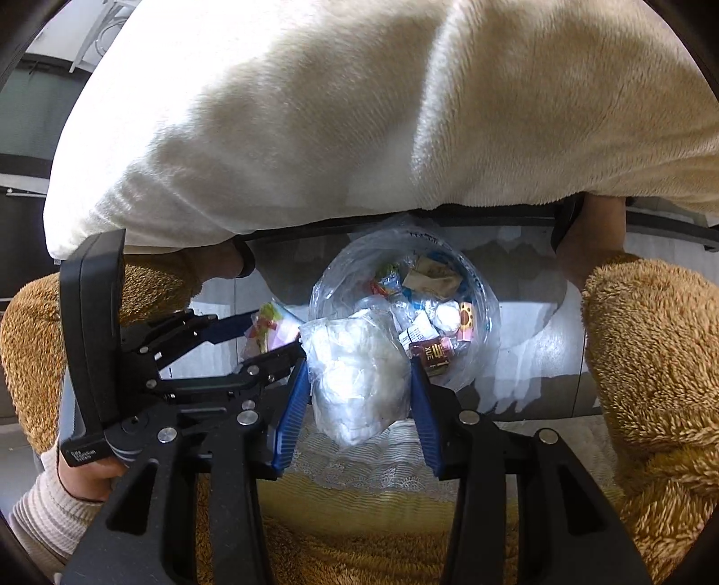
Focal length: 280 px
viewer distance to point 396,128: 0.09 m
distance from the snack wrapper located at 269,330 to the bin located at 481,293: 0.25 m
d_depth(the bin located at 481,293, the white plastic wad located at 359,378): 0.20 m
